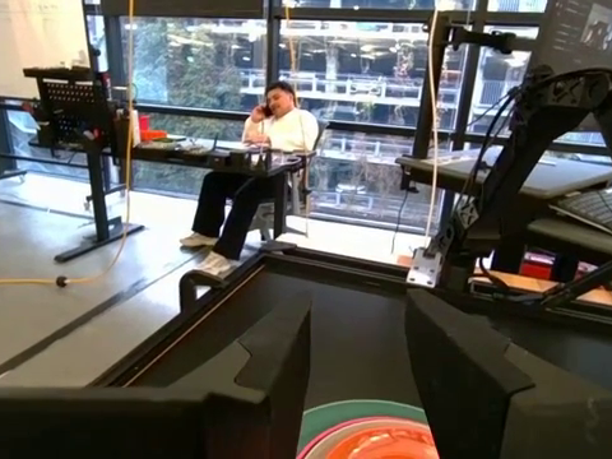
| the spot at pixel [273, 287]-to-spot at pixel [499, 64] depth gap | 2.2m |
| lens-to-seated person located at [284, 130] distance | 2.6m |
| far object the spot at pixel [260, 32] vs the spot at pixel [93, 298] | The spot at pixel [260, 32] |
| closer one (the spot at pixel [379, 70], the spot at pixel [339, 313]) | The spot at pixel [339, 313] |
| range to the spot at pixel [376, 205] | 3.6m |
